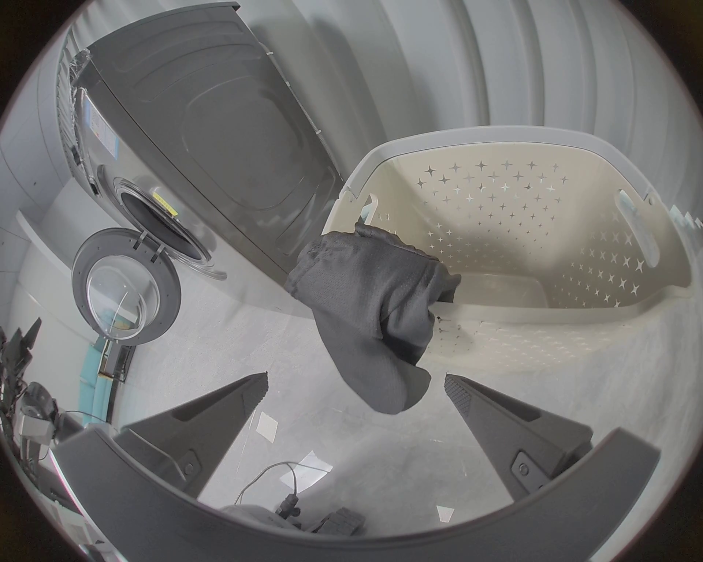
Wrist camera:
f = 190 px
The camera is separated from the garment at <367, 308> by 113 mm.
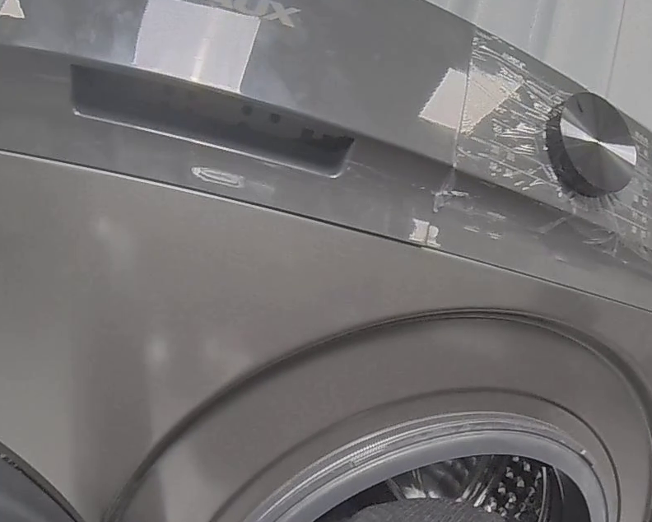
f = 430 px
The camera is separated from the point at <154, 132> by 178 mm.
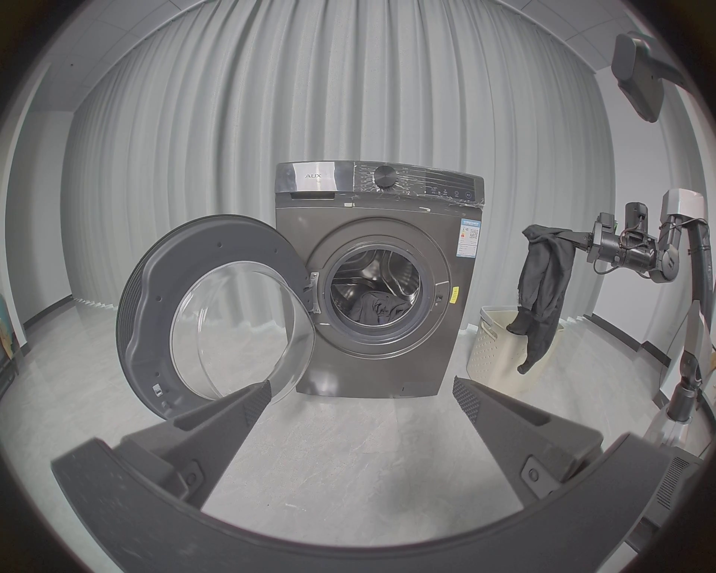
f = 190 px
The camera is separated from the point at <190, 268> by 242 mm.
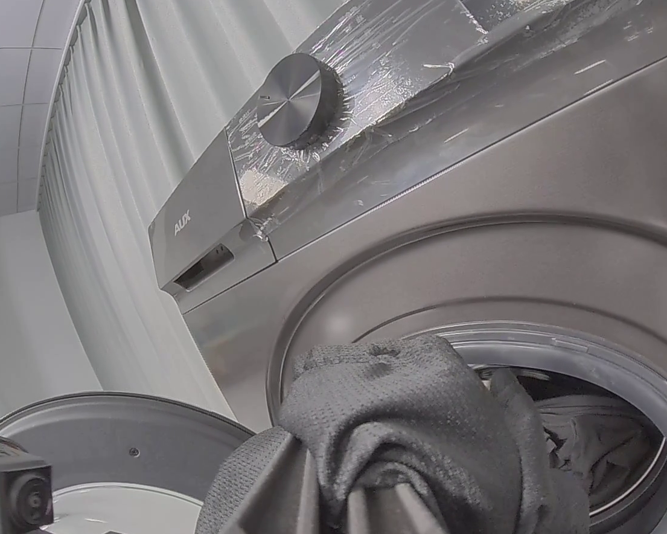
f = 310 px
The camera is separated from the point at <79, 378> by 2901 mm.
